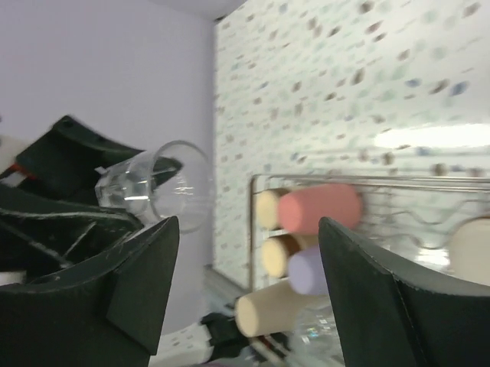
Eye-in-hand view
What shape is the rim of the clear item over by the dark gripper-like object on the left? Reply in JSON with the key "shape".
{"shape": "round"}
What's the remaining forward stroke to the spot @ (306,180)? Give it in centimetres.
28.9 centimetres.
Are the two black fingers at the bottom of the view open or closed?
The two black fingers are open, with a gap between them.
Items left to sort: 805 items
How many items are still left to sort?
There are 805 items left to sort.
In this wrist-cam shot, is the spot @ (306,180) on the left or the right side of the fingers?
Right.
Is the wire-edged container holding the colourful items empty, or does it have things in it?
It has things in it
